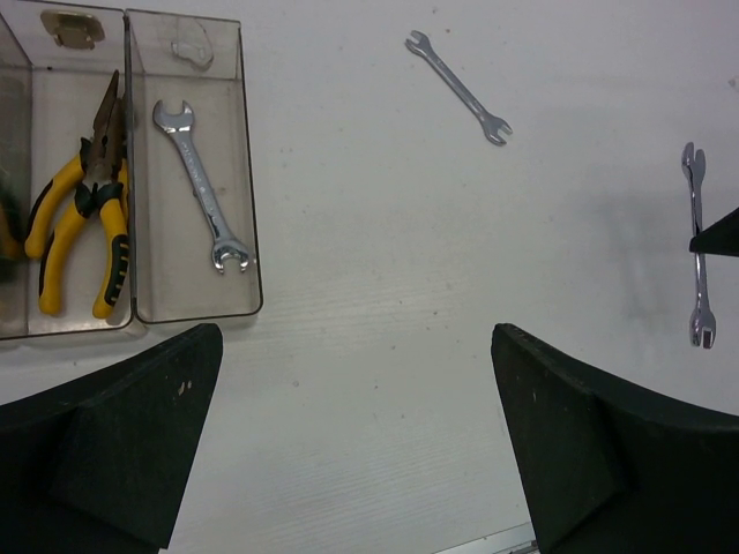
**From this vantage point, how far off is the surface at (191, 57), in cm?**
Estimated at 35.6 cm.

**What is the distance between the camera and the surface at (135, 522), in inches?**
Approximately 3.8 in.

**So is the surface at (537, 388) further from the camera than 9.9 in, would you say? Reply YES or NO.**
NO

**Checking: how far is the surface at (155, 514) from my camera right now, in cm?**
Roughly 10.5 cm from the viewpoint.

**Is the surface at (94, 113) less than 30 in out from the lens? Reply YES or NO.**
YES

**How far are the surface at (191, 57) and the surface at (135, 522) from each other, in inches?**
They're about 14.2 in apart.

